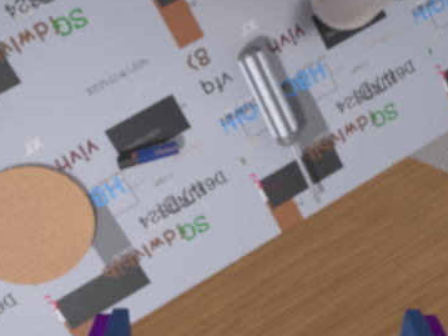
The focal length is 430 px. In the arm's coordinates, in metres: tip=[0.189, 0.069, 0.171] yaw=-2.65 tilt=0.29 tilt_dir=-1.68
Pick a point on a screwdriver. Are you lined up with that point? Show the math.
Screwdriver: at (272, 102)
Going straight down, the gripper lands at: (207, 171)
Error right in the picture ≈ 0.044 m
Error up in the picture ≈ 0.053 m
Picture right, in the arm's axes = (cos(yaw), sin(yaw)) = (cos(-2.65), sin(-2.65)) = (-0.882, -0.472)
Picture up, in the arm's axes = (-sin(yaw), cos(yaw)) = (0.472, -0.882)
Move = error right × picture right + error up × picture up = 0.044 × (-0.882, -0.472) + 0.053 × (0.472, -0.882) = (-0.014, -0.068) m
New position = tip + move = (0.189, 0.069) + (-0.014, -0.068) = (0.175, 0.001) m
Length of the move = √((-0.014)² + (-0.068)²) = 0.069 m
Lined up (within 0.02 m)? 0.069 ≥ 0.02, so no
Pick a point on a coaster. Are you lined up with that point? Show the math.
Coaster: at (29, 225)
Going straight down, the gripper lands at: (207, 171)
Error right in the picture ≈ -0.127 m
Error up in the picture ≈ -0.034 m
Picture right, in the arm's axes = (cos(yaw), sin(yaw)) = (cos(-2.65), sin(-2.65)) = (-0.882, -0.472)
Picture up, in the arm's axes = (-sin(yaw), cos(yaw)) = (0.472, -0.882)
Move = error right × picture right + error up × picture up = -0.127 × (-0.882, -0.472) + (-0.034) × (0.472, -0.882) = (0.096, 0.090) m
New position = tip + move = (0.189, 0.069) + (0.096, 0.090) = (0.285, 0.159) m
Length of the move = √(0.096² + 0.090²) = 0.132 m
Lined up (within 0.02 m)? 0.132 ≥ 0.02, so no
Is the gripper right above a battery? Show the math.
Battery: at (147, 155)
Going straight down, the gripper lands at: (207, 171)
Error right in the picture ≈ -0.044 m
Error up in the picture ≈ 0.016 m
Picture right, in the arm's axes = (cos(yaw), sin(yaw)) = (cos(-2.65), sin(-2.65)) = (-0.882, -0.472)
Picture up, in the arm's axes = (-sin(yaw), cos(yaw)) = (0.472, -0.882)
Move = error right × picture right + error up × picture up = -0.044 × (-0.882, -0.472) + 0.016 × (0.472, -0.882) = (0.046, 0.007) m
New position = tip + move = (0.189, 0.069) + (0.046, 0.007) = (0.235, 0.076) m
Length of the move = √(0.046² + 0.007²) = 0.047 m
Lined up (within 0.02 m)? 0.047 ≥ 0.02, so no
